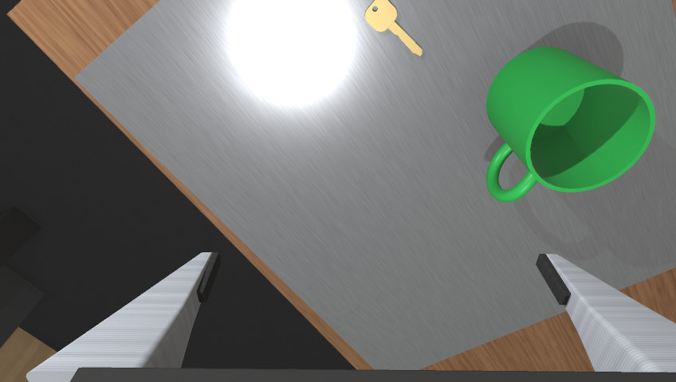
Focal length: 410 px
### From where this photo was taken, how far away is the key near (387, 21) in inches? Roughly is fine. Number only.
12

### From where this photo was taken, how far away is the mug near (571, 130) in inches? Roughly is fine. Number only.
13

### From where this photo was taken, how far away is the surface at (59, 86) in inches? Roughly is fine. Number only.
44

